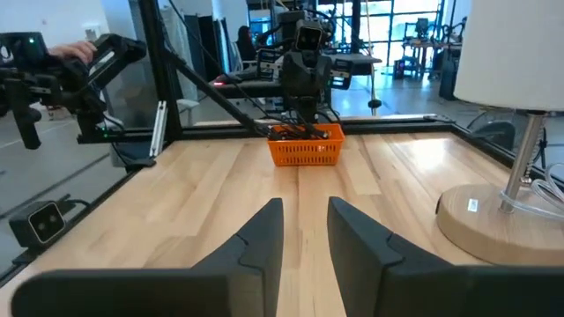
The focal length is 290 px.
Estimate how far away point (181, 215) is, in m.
0.431
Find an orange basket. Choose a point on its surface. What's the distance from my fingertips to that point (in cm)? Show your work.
Where the fingertips would meet: pixel (307, 209), depth ≈ 10.9 cm
Orange basket: pixel (294, 152), depth ≈ 56.0 cm
Ahead = object depth - fingertip depth = 56.0 - 10.9 = 45.1 cm
Right of the fingertips ≈ 1.9 cm
Down from the fingertips ≈ -3.3 cm
Total distance = √(ahead² + right² + down²) = √(45.1² + 1.9² + (-3.3)²) = 45.3 cm
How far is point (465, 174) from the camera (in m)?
0.506
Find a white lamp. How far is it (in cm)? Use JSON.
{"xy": [512, 65], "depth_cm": 24.6}
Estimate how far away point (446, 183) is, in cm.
48.0
